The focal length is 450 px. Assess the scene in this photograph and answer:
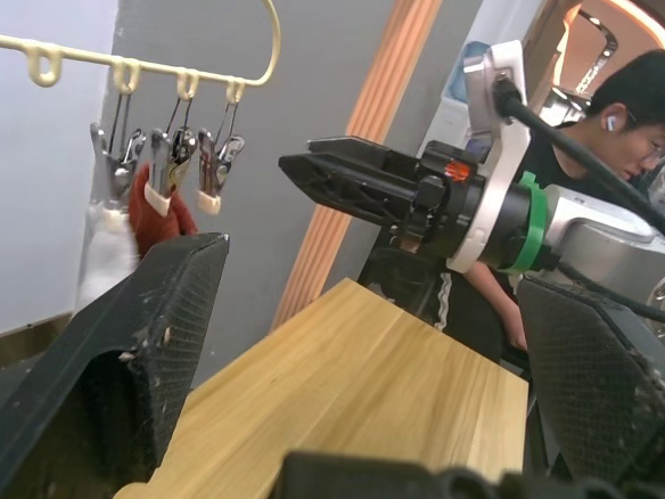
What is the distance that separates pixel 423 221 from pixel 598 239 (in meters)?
0.09

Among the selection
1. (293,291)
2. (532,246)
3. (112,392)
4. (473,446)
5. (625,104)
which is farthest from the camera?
(625,104)

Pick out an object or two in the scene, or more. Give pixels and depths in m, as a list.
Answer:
- person [631, 98]: 0.852 m

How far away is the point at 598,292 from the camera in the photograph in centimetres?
22.7

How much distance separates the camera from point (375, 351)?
1.709ft

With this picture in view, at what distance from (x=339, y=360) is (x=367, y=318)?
0.10 meters

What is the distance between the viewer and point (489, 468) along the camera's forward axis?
399 millimetres

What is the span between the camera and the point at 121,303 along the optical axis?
69mm

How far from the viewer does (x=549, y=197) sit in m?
0.24

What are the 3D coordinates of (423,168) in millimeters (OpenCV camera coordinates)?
(46, -42, 229)

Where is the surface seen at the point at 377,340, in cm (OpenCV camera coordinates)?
(5.4, 10.9, 54.0)

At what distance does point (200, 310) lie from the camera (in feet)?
0.28

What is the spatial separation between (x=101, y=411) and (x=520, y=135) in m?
0.21

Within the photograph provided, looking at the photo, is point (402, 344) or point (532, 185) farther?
point (402, 344)

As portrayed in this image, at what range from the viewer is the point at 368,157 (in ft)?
0.81

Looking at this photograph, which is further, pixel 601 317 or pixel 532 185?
pixel 532 185

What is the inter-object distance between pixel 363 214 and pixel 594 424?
0.552ft

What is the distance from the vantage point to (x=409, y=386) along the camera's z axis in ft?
1.56
